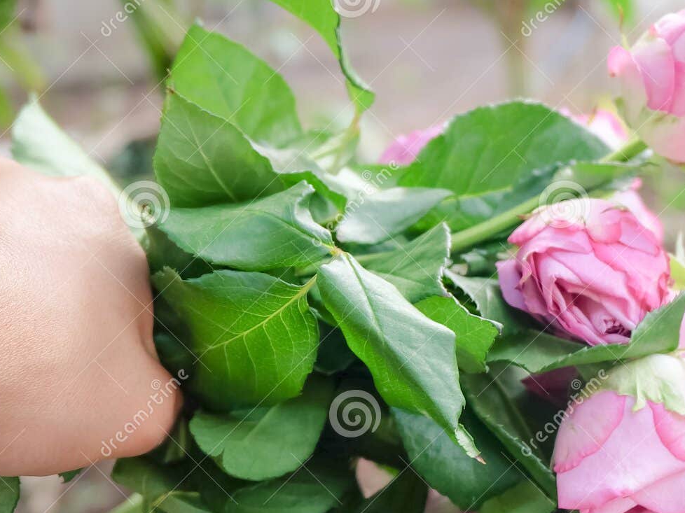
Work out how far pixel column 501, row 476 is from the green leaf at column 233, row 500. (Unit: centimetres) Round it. 7 centimeters
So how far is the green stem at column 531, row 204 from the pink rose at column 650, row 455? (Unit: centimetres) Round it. 8 centimeters
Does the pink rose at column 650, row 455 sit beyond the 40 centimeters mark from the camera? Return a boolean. false
